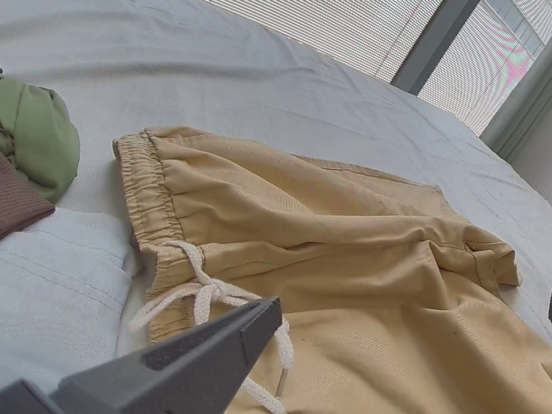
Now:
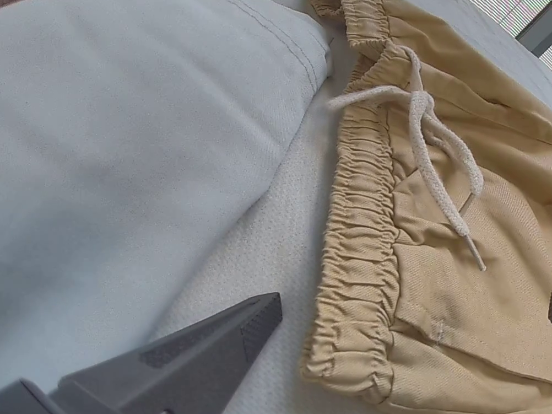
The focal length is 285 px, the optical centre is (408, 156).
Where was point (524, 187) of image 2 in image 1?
[372, 303]
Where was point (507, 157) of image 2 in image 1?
[341, 287]
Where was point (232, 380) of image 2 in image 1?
on the gripper
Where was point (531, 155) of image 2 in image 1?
[369, 275]
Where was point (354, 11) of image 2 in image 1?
[136, 205]
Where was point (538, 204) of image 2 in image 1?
[394, 311]
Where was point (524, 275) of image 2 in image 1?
[376, 406]
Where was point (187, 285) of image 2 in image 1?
out of view
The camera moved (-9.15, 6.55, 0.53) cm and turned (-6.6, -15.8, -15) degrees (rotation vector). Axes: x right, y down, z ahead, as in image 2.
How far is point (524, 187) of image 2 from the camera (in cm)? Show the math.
In image 1: (372, 303)
Lens distortion: too large to triangulate
Estimated depth ≈ 22.8 cm
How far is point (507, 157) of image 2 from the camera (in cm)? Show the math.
In image 1: (341, 287)
Lens distortion: too large to triangulate
Estimated depth ≈ 21.6 cm
